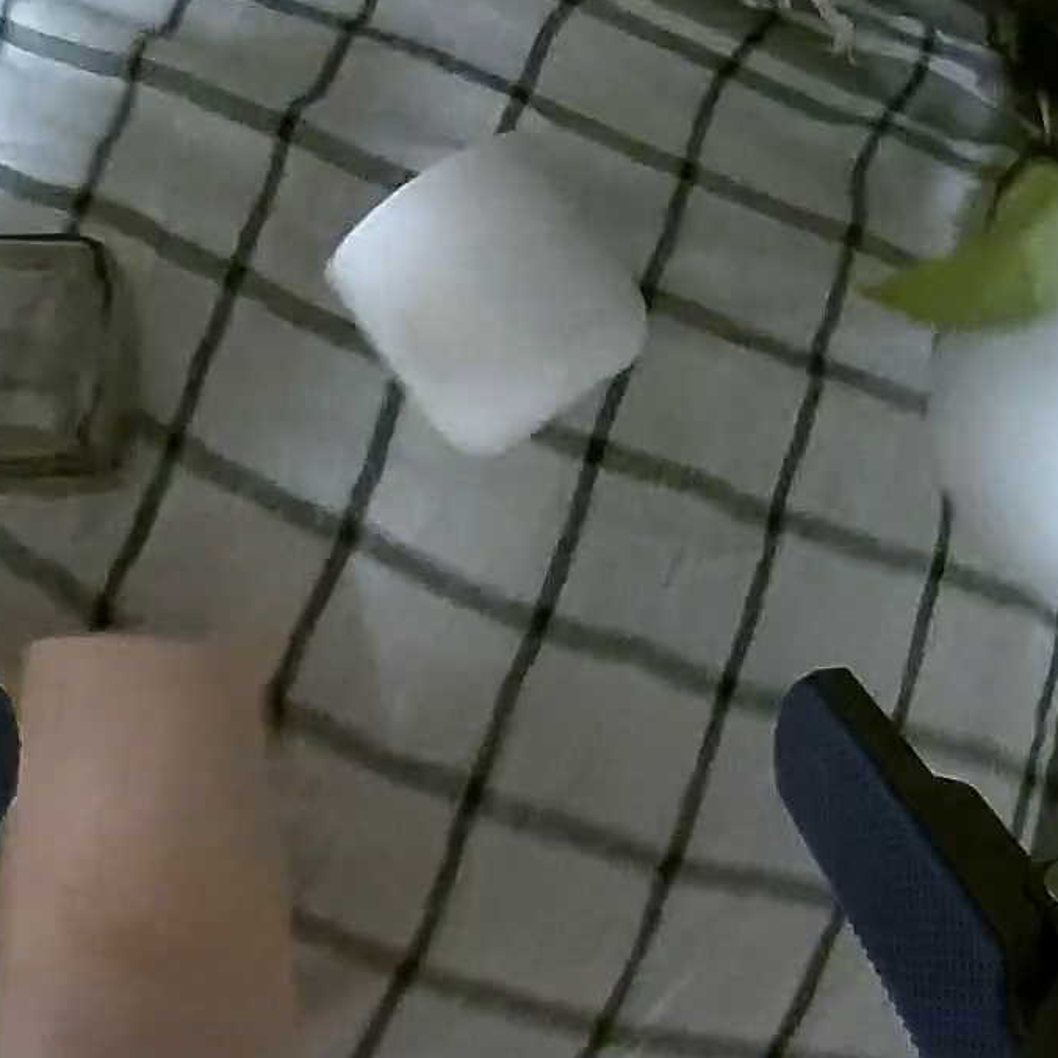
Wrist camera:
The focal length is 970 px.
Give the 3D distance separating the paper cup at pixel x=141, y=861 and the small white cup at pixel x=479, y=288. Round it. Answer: 6 inches
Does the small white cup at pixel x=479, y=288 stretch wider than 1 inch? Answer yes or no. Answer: yes
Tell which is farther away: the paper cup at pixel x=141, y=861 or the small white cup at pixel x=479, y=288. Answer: the small white cup
